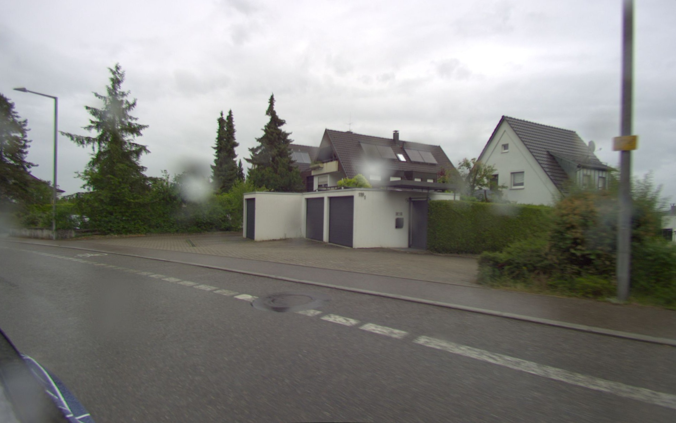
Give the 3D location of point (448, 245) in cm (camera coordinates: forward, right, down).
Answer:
(1411, 463, 137)

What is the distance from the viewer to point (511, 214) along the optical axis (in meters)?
15.5

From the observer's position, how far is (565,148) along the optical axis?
26601mm

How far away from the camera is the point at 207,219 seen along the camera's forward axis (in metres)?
23.5

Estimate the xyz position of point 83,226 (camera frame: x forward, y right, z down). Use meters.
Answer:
(21.27, -15.09, 0.95)

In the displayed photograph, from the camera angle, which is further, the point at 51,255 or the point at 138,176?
the point at 138,176

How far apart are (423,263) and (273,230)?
10324 mm

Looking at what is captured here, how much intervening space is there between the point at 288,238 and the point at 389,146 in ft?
77.7

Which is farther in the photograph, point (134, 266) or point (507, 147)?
point (507, 147)

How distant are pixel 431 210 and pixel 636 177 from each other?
27.7ft

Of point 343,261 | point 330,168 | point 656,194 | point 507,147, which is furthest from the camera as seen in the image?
point 330,168

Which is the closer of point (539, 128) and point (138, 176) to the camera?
point (138, 176)

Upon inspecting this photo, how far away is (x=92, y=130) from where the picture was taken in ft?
71.6

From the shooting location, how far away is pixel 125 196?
21051 millimetres

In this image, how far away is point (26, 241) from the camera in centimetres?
2030

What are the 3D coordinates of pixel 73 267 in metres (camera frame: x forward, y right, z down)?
(10.17, -7.52, 1.60)

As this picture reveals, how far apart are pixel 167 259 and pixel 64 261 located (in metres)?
3.67

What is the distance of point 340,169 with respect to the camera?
34.0m

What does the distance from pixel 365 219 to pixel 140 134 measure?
59.3 feet

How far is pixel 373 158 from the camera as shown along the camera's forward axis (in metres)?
37.0

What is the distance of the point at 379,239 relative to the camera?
48.8 ft

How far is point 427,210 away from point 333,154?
995 inches

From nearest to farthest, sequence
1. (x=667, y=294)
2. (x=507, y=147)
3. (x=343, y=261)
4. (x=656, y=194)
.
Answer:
1. (x=667, y=294)
2. (x=656, y=194)
3. (x=343, y=261)
4. (x=507, y=147)
